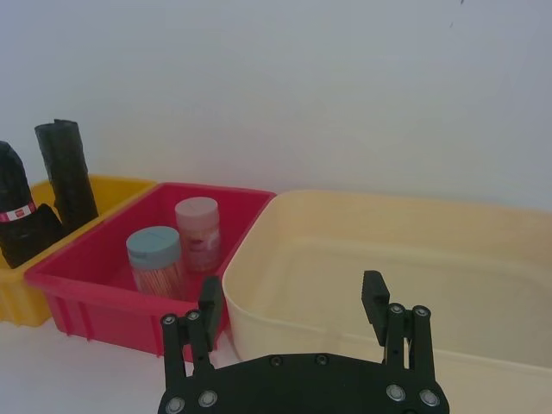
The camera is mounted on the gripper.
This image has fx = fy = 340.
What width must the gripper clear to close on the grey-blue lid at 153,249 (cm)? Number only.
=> 4.4
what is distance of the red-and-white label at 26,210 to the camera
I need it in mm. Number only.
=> 324
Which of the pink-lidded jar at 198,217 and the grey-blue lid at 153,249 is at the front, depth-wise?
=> grey-blue lid
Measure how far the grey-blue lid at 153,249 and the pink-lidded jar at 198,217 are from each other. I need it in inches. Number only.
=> 2.4
